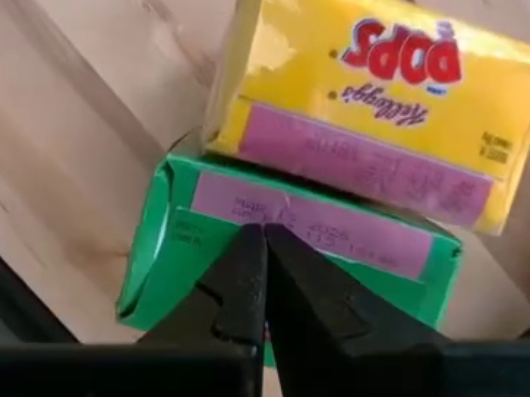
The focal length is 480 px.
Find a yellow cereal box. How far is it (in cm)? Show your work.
Location: (378, 100)
Edge pixels: (225, 47), (527, 148)
Apparent size = sqrt((527 - 225)^2 + (148 - 47)^2) = 318 px
True size: about 7.0 cm
Depth = focal length * true size / apparent size = 480 * 7.0 / 318 = 10.6 cm
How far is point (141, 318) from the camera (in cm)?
11.1
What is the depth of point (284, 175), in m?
0.112
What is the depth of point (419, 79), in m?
0.100
